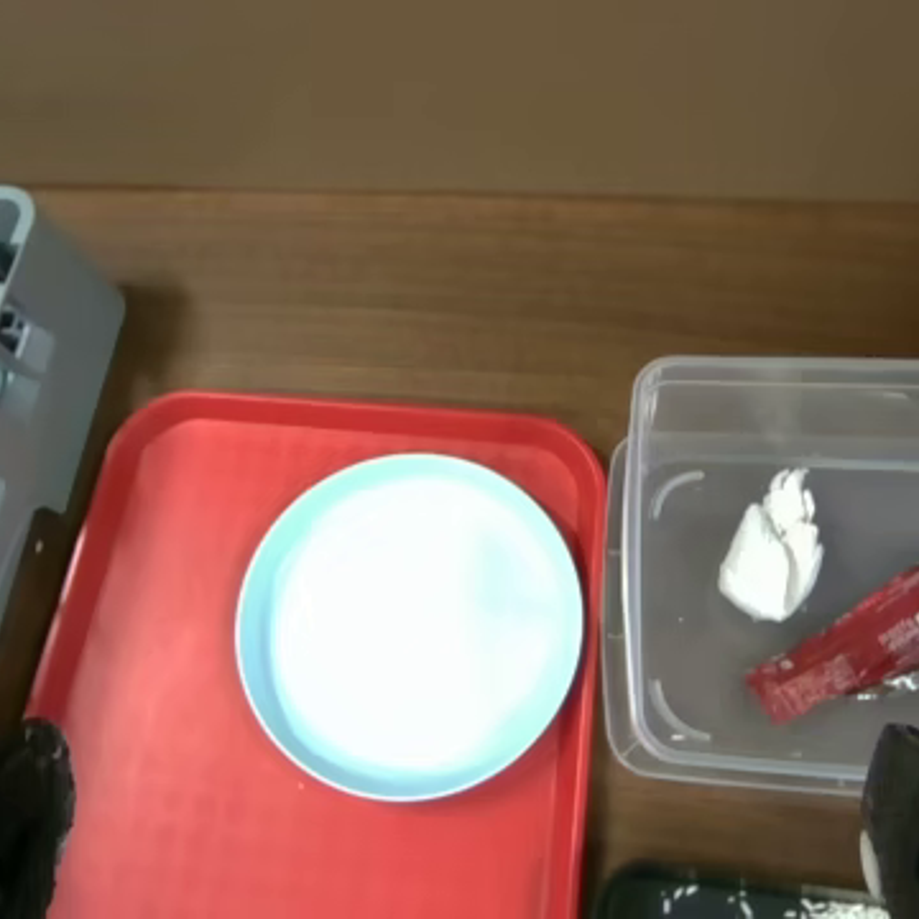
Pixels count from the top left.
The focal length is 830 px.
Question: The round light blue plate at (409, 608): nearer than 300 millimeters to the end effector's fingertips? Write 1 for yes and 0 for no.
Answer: 0

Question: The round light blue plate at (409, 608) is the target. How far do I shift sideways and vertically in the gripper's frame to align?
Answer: Move the gripper 0.034 meters to the left and 0.196 meters down.

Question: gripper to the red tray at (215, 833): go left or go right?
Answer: Left, as far as I can tell.

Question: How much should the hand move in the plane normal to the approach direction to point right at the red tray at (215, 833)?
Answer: The alignment correction needed for the red tray at (215, 833) in the end effector's frame is 0.131 meters to the left and 0.280 meters down.

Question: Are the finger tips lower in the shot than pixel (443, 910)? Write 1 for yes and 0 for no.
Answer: 0.

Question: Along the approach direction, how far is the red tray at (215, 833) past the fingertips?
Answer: About 0.232 meters along the axis.

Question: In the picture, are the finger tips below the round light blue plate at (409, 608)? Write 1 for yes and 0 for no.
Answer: 1.

